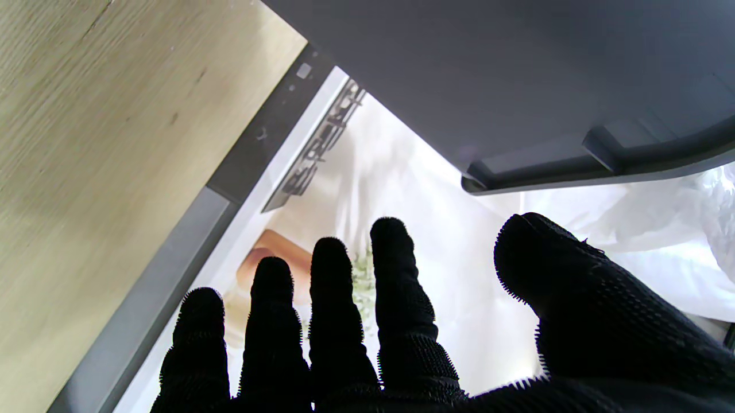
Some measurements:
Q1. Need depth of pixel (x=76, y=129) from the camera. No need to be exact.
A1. 8 in

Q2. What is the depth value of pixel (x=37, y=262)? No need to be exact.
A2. 10 in

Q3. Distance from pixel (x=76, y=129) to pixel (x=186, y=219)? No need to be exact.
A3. 14 in

